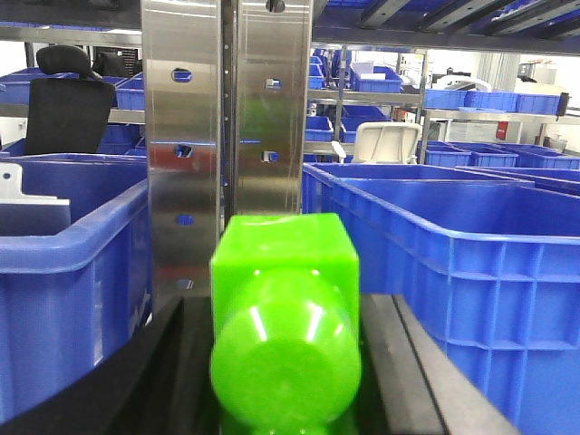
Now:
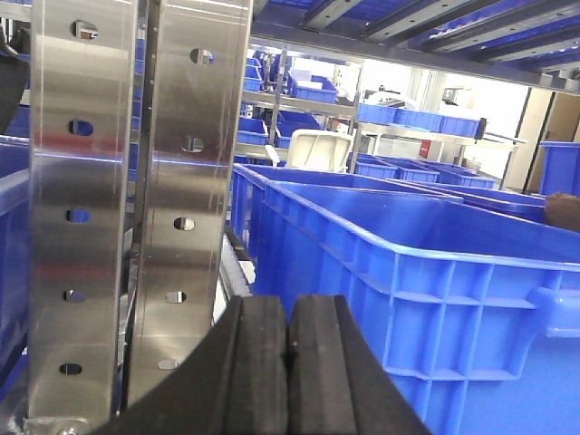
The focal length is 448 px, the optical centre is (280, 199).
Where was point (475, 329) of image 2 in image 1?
[531, 303]
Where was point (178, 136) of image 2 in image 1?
[256, 151]
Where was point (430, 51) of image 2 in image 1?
[493, 34]
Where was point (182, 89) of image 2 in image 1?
[258, 113]
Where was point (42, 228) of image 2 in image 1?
[159, 231]
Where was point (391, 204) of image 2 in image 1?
[459, 192]
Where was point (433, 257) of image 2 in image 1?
[486, 240]
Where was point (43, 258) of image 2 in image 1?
[160, 254]
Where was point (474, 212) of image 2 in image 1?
[544, 195]
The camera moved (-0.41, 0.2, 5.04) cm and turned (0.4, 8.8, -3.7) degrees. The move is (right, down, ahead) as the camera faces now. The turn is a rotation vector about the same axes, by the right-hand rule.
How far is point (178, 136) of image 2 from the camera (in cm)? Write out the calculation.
Same point in image 1: (256, 151)
Lens distortion: small
Without the rotation = (256, 151) rotated by (-0.4, -8.8, 3.7) degrees = (189, 150)
Shift in y = 150 - 136 = 14 px
Pixels from centre = 150 - 199 = -49 px
Depth = (focal length * move down - pixels from centre * move ahead) / shift = (448 * 0.2 - (-49) * 5.04) / 14 = (89.6 - (-246.96)) / 14 = 336.56 / 14 = 24.0 cm
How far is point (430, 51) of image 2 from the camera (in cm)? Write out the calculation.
Same point in image 1: (493, 34)
Lens distortion: small
Without the rotation = (493, 34) rotated by (-0.4, -8.8, 3.7) degrees = (423, 58)
Shift in x = 423 - 430 = -7 px, too small to triangulate
Depth by eye ~ 111.8 cm
